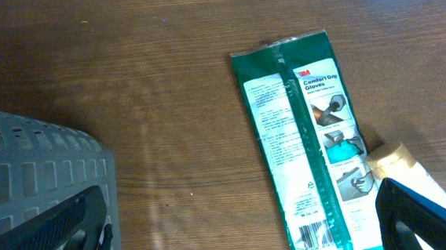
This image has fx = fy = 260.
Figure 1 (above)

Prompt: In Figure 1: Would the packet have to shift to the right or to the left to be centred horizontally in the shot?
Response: Left

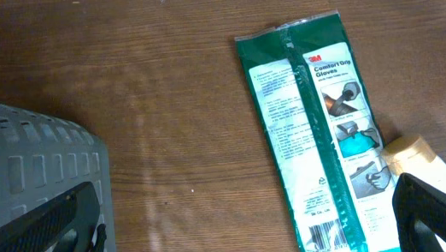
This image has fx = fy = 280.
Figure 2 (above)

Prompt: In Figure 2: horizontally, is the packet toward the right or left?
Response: Right

